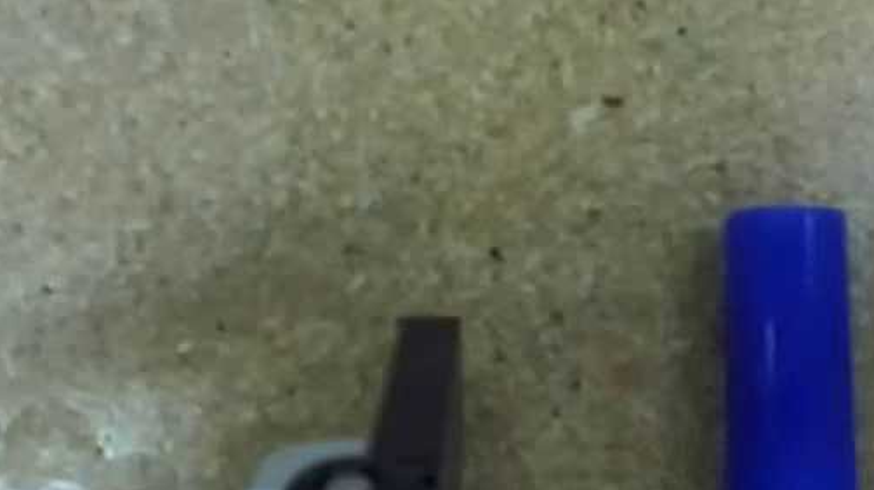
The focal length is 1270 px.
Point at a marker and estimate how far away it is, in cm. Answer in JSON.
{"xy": [789, 386], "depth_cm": 16.9}
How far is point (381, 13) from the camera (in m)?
0.175
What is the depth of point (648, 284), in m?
0.177
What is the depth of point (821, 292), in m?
0.171
